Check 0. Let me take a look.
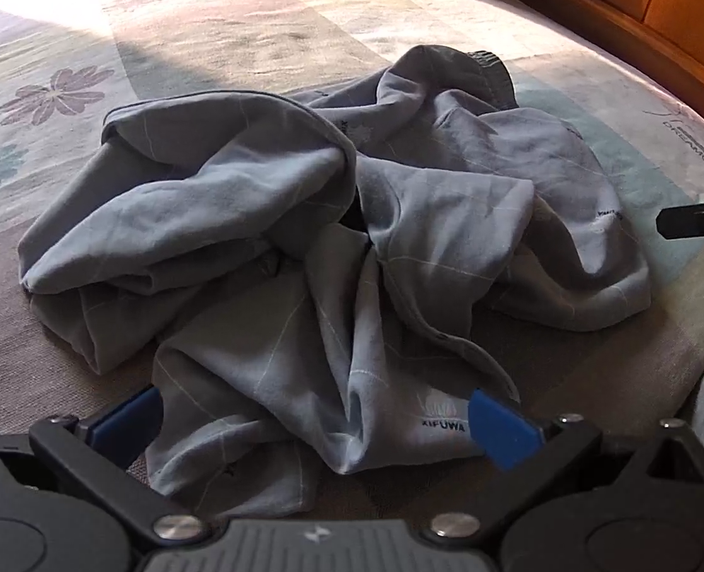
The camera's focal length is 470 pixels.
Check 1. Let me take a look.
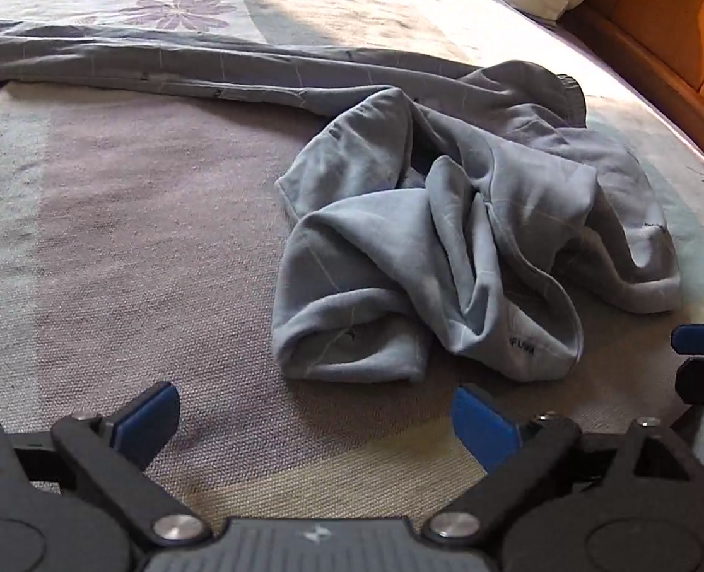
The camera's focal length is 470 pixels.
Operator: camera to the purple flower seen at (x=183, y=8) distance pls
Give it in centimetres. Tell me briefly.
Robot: About 36.2 cm.
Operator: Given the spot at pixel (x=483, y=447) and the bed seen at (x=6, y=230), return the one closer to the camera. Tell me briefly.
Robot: The spot at pixel (x=483, y=447), it seems.
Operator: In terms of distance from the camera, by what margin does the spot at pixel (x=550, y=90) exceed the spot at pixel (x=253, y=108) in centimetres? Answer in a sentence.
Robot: My estimate is 10.4 cm.
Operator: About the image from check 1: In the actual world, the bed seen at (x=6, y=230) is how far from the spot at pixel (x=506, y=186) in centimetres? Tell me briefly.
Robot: Around 24.9 cm, point to point.
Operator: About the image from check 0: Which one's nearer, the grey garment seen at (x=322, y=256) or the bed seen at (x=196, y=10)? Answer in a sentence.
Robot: The grey garment is closest.
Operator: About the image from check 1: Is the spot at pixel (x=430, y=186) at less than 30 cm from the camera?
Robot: yes
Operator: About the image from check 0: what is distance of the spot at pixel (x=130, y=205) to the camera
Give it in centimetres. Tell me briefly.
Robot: Close to 17.7 cm.
